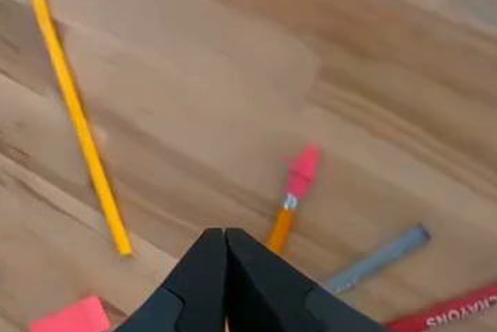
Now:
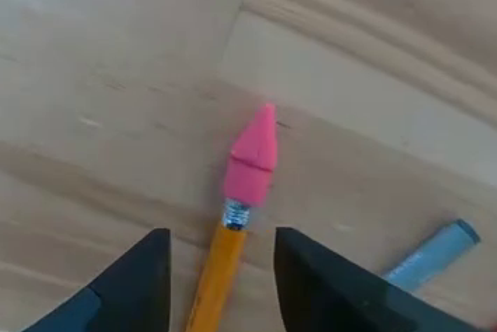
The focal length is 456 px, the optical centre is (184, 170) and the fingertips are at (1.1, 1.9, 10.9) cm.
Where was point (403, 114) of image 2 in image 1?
[390, 160]
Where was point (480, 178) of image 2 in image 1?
[435, 202]
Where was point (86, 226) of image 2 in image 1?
[214, 201]
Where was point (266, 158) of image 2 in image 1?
[309, 174]
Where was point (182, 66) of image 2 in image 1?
[271, 123]
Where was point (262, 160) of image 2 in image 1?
[307, 174]
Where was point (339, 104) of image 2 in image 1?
[353, 150]
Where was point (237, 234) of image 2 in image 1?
[290, 214]
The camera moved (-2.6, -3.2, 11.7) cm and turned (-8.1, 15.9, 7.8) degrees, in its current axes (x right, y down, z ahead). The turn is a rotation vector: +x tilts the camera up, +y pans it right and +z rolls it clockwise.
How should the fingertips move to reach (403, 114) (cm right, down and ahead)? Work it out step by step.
Same point in image 1: (390, 160)
Lens distortion: small
Without the rotation = (390, 160) rotated by (8.1, -15.9, -7.8) degrees = (246, 80)
Shift in x = 246 - 403 = -157 px
Pixels from centre = 246 - 184 = 62 px
Depth = (focal length · move right - pixels from centre · move ahead) / shift = (456 · (-2.6) - 62 · 11.7) / (-157) = (-1185.6 - 725.4) / (-157) = -1911 / (-157) = 12.2 cm
Right of the camera = (x - centre x) · depth / focal length = (403 - 184) · 12.2 / 456 = 5.9 cm
Down from the camera = (y - centre y) · depth / focal length = (114 - 170) · 12.2 / 456 = -1.5 cm
From the fingertips = (right, down, depth) - fingertips = (5.9, -1.5, 12.2) - (1.1, 1.9, 10.9) = (4.8, -3.4, 1.3) cm
Between the fingers? no
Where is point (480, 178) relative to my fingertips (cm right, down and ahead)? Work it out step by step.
Same point in image 1: (435, 202)
Lens distortion: small
Without the rotation = (435, 202) rotated by (8.1, -15.9, -7.8) degrees = (287, 114)
Shift in x = 287 - 480 = -193 px
Pixels from centre = 287 - 184 = 103 px
Depth = (focal length · move right - pixels from centre · move ahead) / shift = (456 · (-2.6) - 103 · 11.7) / (-193) = (-1185.6 - 1205.1) / (-193) = -2390.7 / (-193) = 12.4 cm
Right of the camera ≈ 8.2 cm
Down from the camera ≈ 0.2 cm
From the fingertips = (right, down, depth) - fingertips = (8.2, 0.2, 12.4) - (1.1, 1.9, 10.9) = (7.1, -1.7, 1.5) cm
Between the fingers? no
